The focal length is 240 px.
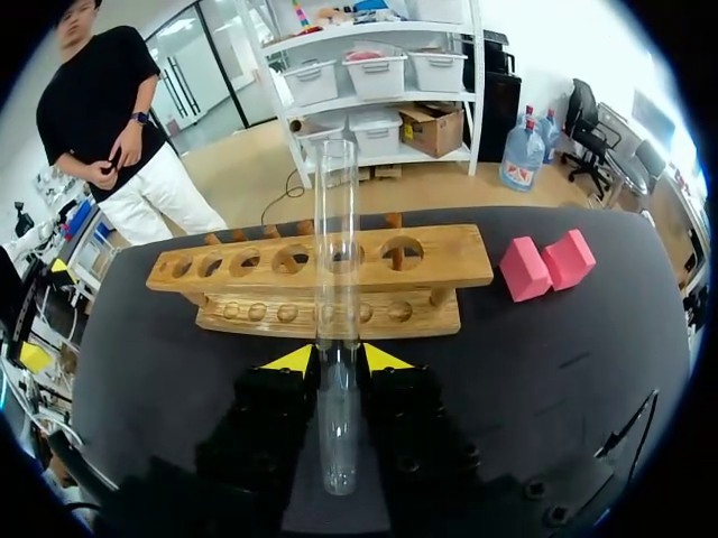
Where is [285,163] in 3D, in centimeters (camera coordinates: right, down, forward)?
(-51.2, -85.5, 191.0)

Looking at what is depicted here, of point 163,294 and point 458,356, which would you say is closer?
point 458,356

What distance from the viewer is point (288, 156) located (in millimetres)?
1968

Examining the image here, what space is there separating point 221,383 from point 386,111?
1548 millimetres

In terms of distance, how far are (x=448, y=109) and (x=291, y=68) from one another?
96.1 cm

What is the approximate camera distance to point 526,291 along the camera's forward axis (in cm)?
14.9

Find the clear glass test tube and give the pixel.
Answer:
(338,258)

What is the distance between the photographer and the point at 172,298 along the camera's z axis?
0.793 feet

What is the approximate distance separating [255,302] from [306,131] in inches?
53.61

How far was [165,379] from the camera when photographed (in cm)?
17.9

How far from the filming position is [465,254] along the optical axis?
10.6cm

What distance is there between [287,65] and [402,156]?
1063mm

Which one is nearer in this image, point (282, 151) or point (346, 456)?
point (346, 456)

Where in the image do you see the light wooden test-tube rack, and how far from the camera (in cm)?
(450, 253), 10.9 cm

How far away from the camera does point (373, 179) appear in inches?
58.66

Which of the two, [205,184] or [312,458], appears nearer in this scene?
[312,458]

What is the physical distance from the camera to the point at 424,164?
1496mm

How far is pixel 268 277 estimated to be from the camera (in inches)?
4.85

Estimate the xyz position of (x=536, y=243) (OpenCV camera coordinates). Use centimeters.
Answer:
(20.4, -1.8, 18.9)
